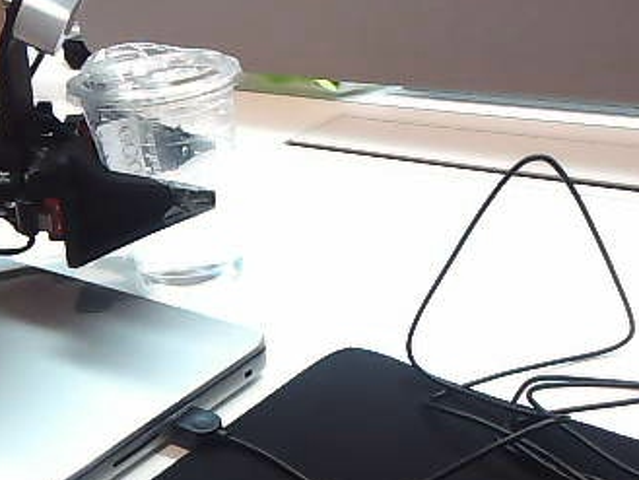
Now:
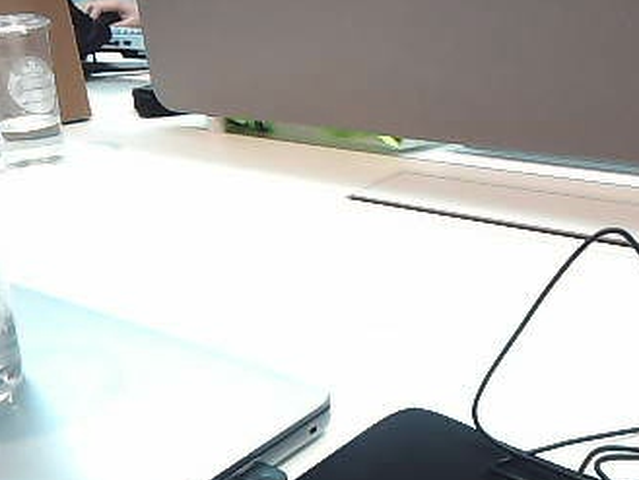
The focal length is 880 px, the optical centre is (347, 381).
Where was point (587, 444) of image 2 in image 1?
[521, 374]
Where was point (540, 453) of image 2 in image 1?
[475, 386]
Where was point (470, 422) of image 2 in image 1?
[406, 359]
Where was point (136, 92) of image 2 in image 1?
[67, 43]
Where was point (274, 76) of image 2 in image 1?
[206, 21]
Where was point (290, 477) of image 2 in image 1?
[225, 420]
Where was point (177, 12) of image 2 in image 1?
out of view
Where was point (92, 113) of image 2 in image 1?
hidden
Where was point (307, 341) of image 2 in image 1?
[243, 286]
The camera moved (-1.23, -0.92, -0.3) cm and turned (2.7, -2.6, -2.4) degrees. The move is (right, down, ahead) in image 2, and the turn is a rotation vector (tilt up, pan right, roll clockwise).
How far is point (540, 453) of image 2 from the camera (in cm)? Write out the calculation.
Match in image 1: (475, 386)
Lens distortion: small
Corrected for the turn = (475, 386) rotated by (-2.7, 2.6, 2.4) degrees = (515, 434)
Parallax in x = 515 - 540 = -25 px
Pixels from centre = 515 - 347 = 168 px
Depth = (focal length * move right - pixels from centre * move ahead) / parallax = (880 * (-1.23) - 168 * (-0.3)) / (-25) = (-1082.4 - (-50.4)) / (-25) = -1032 / (-25) = 41.3 cm
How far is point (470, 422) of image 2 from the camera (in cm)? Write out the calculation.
Match in image 1: (406, 359)
Lens distortion: small
Corrected for the turn = (406, 359) rotated by (-2.7, 2.6, 2.4) degrees = (446, 404)
Parallax in x = 446 - 470 = -24 px
Pixels from centre = 446 - 347 = 99 px
Depth = (focal length * move right - pixels from centre * move ahead) / parallax = (880 * (-1.23) - 99 * (-0.3)) / (-24) = (-1082.4 - (-29.7)) / (-24) = -1052.7 / (-24) = 43.9 cm
